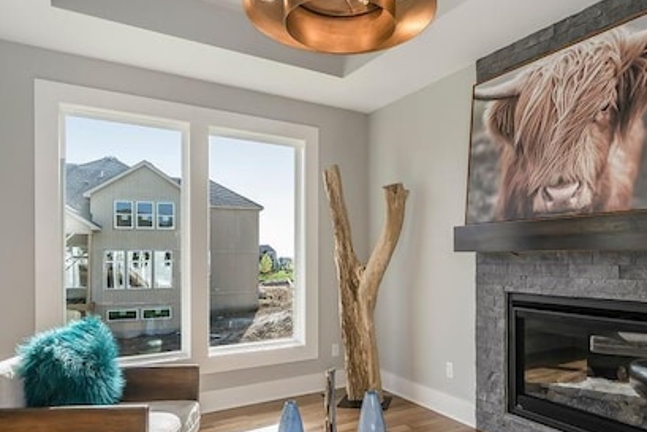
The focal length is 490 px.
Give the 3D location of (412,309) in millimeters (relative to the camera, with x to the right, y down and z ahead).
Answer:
(728, 767, 3947)

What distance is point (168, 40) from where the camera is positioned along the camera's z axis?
3.18 metres

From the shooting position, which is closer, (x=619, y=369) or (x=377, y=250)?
(x=619, y=369)

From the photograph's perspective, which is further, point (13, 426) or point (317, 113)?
point (317, 113)

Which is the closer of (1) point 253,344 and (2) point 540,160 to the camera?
(2) point 540,160

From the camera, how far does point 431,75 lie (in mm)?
3707

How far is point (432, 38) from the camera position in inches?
124

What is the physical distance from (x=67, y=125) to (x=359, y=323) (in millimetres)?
2482

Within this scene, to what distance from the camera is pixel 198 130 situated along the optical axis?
12.5ft

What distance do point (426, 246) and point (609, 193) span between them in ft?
5.24

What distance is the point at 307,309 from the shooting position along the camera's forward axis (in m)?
4.17

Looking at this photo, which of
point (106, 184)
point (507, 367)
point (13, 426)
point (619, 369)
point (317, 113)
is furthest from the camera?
point (317, 113)

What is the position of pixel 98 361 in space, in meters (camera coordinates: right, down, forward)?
(-1.00, 0.65, 2.23)

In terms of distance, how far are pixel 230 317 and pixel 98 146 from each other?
5.11 ft

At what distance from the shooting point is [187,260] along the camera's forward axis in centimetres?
371

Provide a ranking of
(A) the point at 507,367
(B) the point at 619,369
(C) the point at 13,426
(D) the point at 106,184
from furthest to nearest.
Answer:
(D) the point at 106,184, (A) the point at 507,367, (B) the point at 619,369, (C) the point at 13,426

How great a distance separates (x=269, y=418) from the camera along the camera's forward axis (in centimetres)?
349

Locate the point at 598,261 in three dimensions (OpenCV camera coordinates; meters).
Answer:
(1.47, 0.25, 2.54)

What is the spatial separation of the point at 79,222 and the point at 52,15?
1285 millimetres

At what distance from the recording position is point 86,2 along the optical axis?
114 inches

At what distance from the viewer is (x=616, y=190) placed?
2.36m

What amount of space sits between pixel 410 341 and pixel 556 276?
1.49m

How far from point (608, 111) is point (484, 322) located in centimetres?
149
